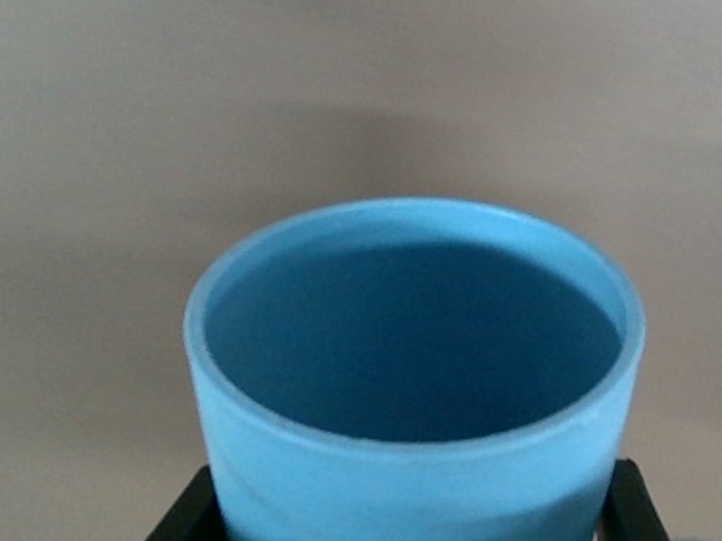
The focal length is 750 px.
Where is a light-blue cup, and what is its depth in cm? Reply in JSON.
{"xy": [413, 365], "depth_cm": 17.5}
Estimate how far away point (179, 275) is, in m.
0.300
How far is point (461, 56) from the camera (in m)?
0.247
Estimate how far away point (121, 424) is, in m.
0.340
